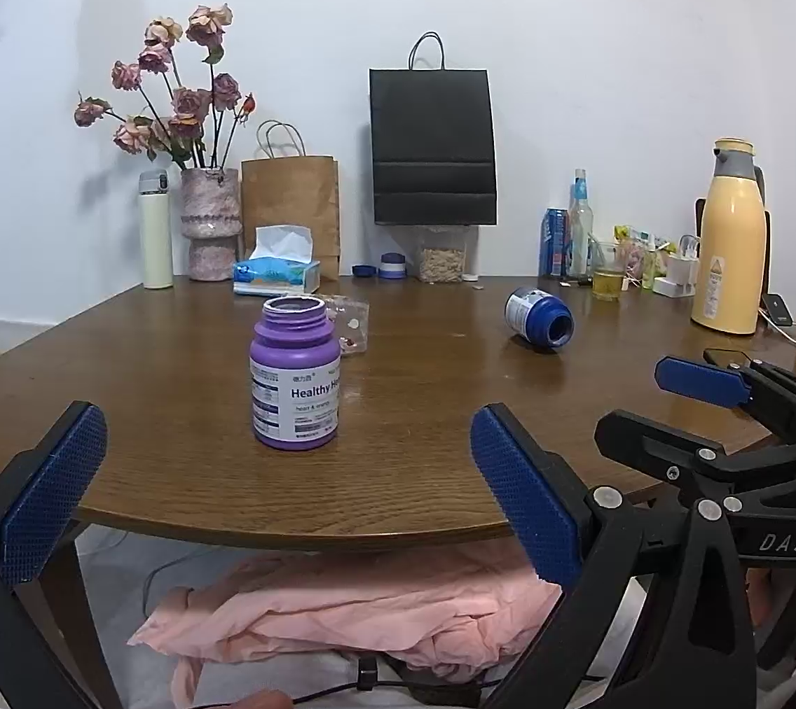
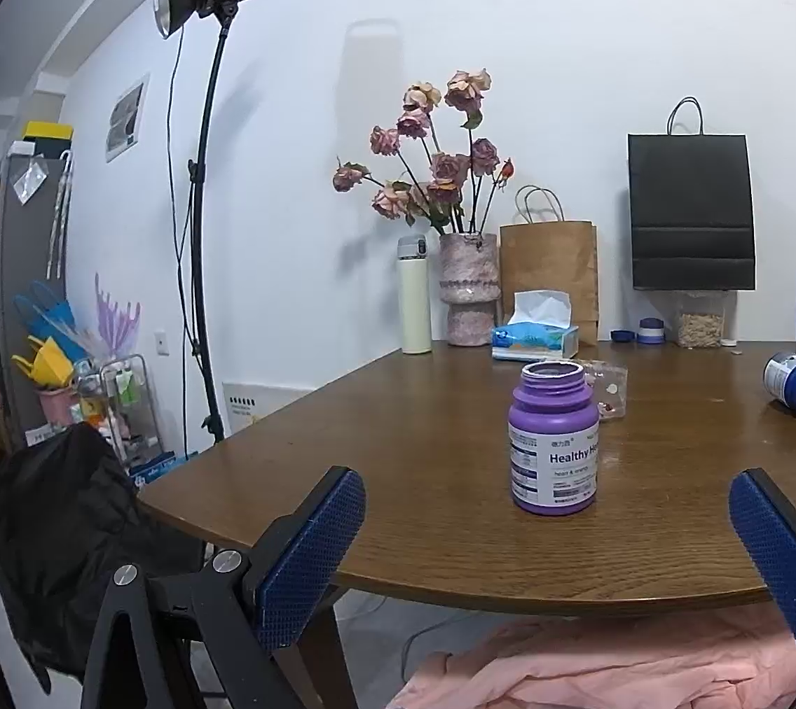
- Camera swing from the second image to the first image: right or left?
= right
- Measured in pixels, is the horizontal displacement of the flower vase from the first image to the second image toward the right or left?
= right
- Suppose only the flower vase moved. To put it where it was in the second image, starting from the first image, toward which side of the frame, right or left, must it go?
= right
